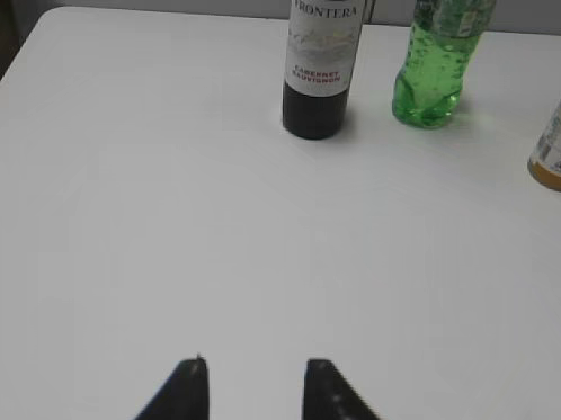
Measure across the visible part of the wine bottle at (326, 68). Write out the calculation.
True size: about 6.0 cm
Edges: (285, 64), (353, 72)
Apparent size = sqrt((353 - 285)^2 + (72 - 64)^2) = 68 px
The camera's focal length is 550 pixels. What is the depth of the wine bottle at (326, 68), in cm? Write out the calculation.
Distance from the camera = focal length * true size / apparent size = 550 * 6.0 / 68 = 48.5 cm
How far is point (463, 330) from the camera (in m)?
0.394
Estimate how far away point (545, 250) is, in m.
0.441
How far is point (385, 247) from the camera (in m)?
0.445
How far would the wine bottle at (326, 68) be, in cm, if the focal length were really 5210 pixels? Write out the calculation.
Distance from the camera = focal length * true size / apparent size = 5210 * 6.0 / 68 = 459.7 cm
